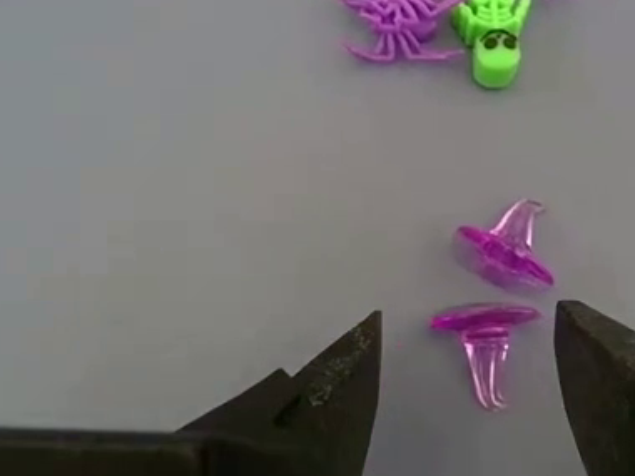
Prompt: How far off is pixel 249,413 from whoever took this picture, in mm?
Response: 63

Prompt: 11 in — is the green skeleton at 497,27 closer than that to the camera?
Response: Yes

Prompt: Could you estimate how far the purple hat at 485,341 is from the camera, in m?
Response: 0.11

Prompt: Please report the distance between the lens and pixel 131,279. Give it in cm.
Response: 13

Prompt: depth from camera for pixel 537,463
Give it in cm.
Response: 11

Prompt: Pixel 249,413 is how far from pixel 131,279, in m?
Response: 0.07

